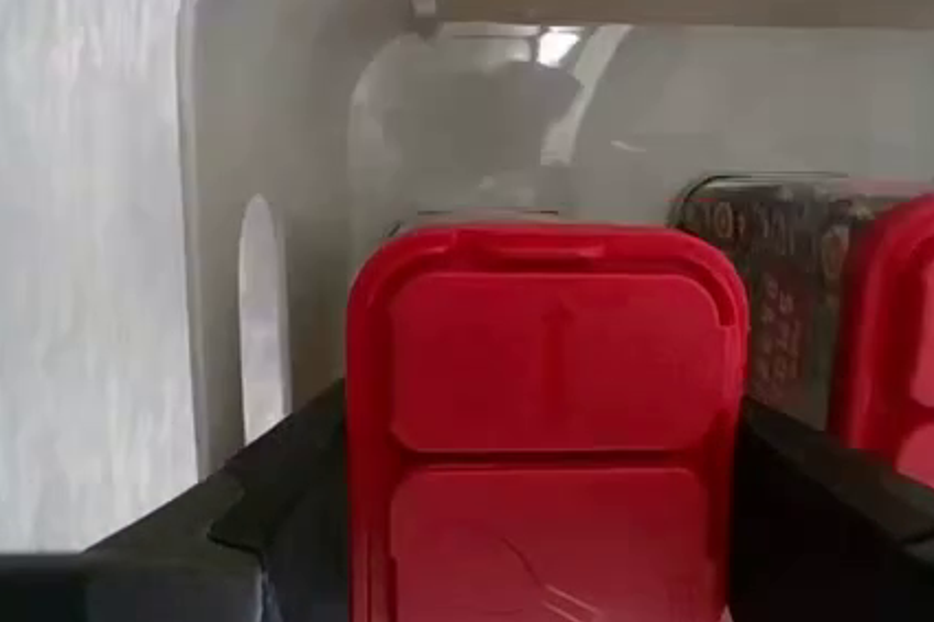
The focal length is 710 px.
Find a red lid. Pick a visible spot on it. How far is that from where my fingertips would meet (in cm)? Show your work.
Where the fingertips would meet: at (526, 407), depth ≈ 10.9 cm
Red lid: at (548, 350), depth ≈ 7.7 cm
Ahead = object depth - fingertip depth = 7.7 - 10.9 = -3.2 cm
Right of the fingertips ≈ -0.1 cm
Down from the fingertips ≈ -1.2 cm
Total distance = √(ahead² + right² + down²) = √((-3.2)² + (-0.1)² + (-1.2)²) = 3.4 cm
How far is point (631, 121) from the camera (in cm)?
15.9
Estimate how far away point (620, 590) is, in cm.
8.0
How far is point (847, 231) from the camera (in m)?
0.092
